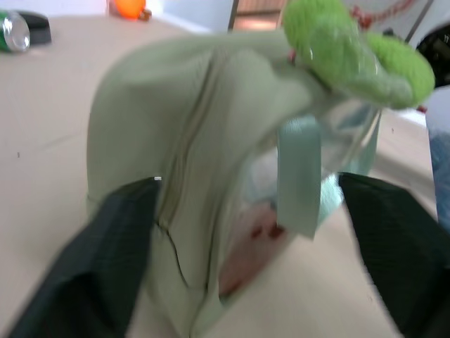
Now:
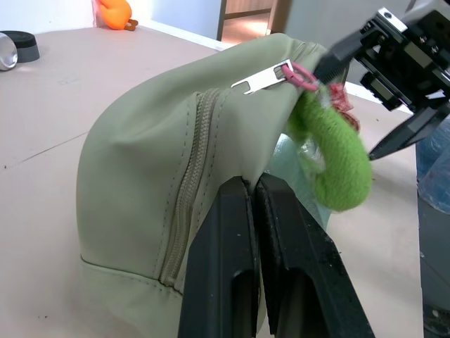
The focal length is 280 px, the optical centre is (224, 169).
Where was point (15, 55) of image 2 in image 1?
[27, 37]
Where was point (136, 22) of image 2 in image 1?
[150, 12]
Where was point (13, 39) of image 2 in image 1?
[27, 20]
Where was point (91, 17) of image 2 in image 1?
[104, 3]
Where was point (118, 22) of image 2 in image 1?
[131, 10]
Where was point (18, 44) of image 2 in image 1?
[31, 25]
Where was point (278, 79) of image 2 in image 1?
moved
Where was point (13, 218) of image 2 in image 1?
[24, 205]
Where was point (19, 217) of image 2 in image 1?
[30, 205]
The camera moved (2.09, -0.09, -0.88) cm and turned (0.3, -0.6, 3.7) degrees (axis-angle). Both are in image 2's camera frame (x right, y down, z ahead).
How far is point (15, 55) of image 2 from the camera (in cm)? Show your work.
In image 1: (27, 37)
Lens distortion: too large to triangulate
Depth ≈ 43.2 cm
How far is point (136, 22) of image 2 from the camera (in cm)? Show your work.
In image 1: (150, 12)
Lens distortion: small
Without the rotation = (150, 12) rotated by (-0.3, 0.6, -3.7) degrees = (143, 19)
Parallax in x = 143 − 136 = 7 px, too small to triangulate
Depth ≈ 73.4 cm
